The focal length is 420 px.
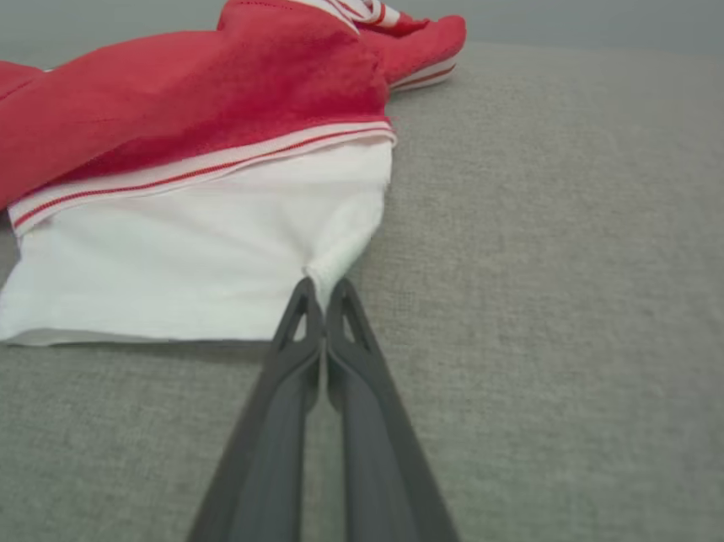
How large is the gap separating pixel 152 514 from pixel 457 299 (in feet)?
0.35

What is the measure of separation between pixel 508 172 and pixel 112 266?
16.2cm

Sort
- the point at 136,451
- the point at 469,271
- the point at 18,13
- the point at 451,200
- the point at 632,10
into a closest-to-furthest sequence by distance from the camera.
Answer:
the point at 136,451 → the point at 469,271 → the point at 451,200 → the point at 632,10 → the point at 18,13

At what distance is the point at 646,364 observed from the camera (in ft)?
0.42

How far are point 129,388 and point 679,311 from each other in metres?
0.17

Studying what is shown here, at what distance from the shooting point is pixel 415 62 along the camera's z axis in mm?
209

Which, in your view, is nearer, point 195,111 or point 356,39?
point 195,111

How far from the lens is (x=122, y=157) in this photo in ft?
0.50

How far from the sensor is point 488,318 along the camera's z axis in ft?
0.44

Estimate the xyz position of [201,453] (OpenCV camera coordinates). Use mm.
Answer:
(-43, 48, 105)

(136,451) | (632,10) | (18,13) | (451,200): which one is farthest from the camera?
(18,13)

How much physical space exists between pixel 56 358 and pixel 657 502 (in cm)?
17.0

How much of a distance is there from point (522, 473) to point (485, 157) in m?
0.13

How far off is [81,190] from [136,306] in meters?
0.06

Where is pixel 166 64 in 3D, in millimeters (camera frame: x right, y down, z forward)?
(-75, -80, 150)

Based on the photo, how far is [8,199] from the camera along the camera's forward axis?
0.472 feet

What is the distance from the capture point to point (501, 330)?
132 millimetres

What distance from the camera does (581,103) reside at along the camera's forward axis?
0.749 feet

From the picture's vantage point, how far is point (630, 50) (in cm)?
28.4

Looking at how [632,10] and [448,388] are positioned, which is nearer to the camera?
[448,388]

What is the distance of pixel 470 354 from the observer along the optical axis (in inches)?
4.96

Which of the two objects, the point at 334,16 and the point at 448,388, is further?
the point at 334,16

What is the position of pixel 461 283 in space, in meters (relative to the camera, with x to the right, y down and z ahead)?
(0.033, 0.004, 0.142)
